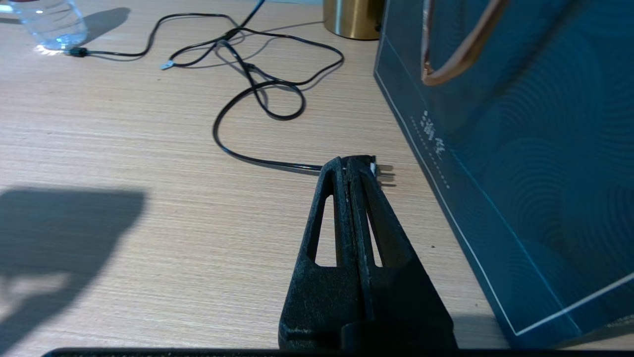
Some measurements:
- What's the z-distance of the point at [491, 288] from the camera?
- Somewhere near 21.3 cm.
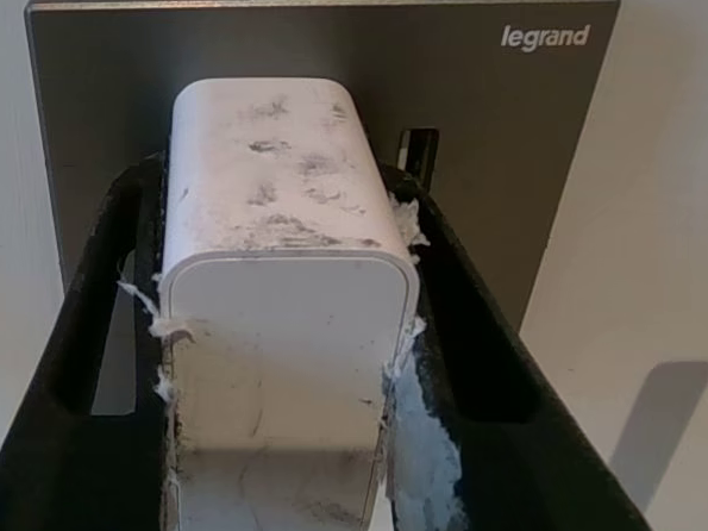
- What's the z-distance of the point at [43, 169] from the camera?
- Somewhere near 13.1 cm.
